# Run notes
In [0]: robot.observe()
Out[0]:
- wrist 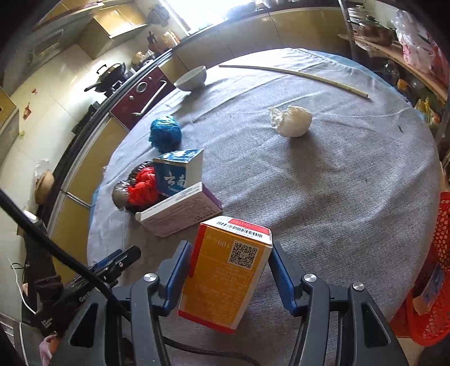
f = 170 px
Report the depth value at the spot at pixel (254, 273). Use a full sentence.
The distance from the camera to the spot at pixel (254, 273) is 9.9 centimetres.
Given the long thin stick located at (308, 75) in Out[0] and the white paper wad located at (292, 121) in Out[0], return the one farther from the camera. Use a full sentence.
Between the white paper wad located at (292, 121) in Out[0] and the long thin stick located at (308, 75) in Out[0], the one that lies farther from the camera is the long thin stick.
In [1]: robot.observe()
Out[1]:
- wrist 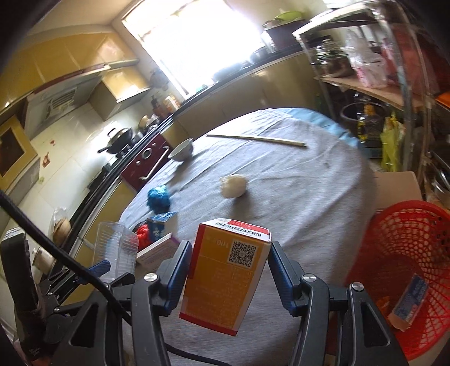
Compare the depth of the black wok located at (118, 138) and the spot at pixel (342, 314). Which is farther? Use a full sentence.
Looking at the black wok located at (118, 138) and the spot at pixel (342, 314), the one further back is the black wok located at (118, 138).
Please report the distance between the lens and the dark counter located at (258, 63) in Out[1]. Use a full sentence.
The camera sees the dark counter located at (258, 63) in Out[1] at a depth of 113.8 centimetres.
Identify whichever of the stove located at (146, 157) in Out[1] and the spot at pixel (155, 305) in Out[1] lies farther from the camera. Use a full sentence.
In terms of distance to the camera, between the stove located at (146, 157) in Out[1] and the spot at pixel (155, 305) in Out[1] the larger belongs to the stove located at (146, 157) in Out[1].
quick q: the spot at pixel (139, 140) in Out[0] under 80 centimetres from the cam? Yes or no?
yes
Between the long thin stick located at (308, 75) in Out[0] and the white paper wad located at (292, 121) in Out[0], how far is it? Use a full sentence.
The estimated distance from the long thin stick located at (308, 75) in Out[0] to the white paper wad located at (292, 121) in Out[0] is 20.7 centimetres.
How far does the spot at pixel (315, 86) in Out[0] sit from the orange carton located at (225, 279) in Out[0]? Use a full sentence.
The vector from the orange carton located at (225, 279) in Out[0] to the spot at pixel (315, 86) in Out[0] has a length of 34.9 centimetres.
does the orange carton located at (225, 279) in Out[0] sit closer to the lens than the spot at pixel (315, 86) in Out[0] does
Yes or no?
yes
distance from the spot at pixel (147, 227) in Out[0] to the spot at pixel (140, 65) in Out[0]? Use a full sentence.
The vector from the spot at pixel (147, 227) in Out[0] to the spot at pixel (140, 65) in Out[0] has a length of 179.1 centimetres.
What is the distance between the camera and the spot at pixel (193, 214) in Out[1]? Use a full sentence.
The camera sees the spot at pixel (193, 214) in Out[1] at a depth of 37.4 centimetres.
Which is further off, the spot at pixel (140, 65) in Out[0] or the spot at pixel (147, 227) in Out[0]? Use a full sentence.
Comparing how far the spot at pixel (140, 65) in Out[0] and the spot at pixel (147, 227) in Out[0] are from the camera, the farther is the spot at pixel (140, 65) in Out[0].
